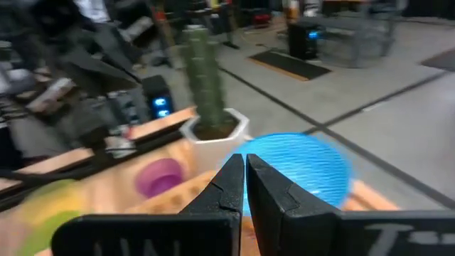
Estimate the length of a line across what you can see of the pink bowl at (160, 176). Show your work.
Real size ≈ 11.6 cm
Edge pixels: (136, 188), (180, 166)
Size in the image = sqrt((180 - 136)^2 + (188 - 166)^2) = 49 px
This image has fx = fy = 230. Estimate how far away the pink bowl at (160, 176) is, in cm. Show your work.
Depth = focal length * real size / size in the image = 230 * 11.6 / 49 = 54.4 cm
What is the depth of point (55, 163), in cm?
73.2
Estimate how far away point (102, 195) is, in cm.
59.5
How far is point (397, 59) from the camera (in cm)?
293.0
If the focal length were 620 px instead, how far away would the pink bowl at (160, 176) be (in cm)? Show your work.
Depth = focal length * real size / size in the image = 620 * 11.6 / 49 = 146.8 cm
